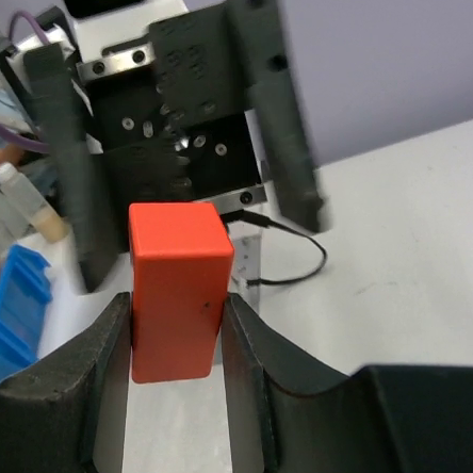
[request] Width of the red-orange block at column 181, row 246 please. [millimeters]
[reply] 29 millimeters
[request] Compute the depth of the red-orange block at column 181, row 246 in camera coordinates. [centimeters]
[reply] 12.7 centimeters
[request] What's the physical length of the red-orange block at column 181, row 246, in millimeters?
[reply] 63 millimeters
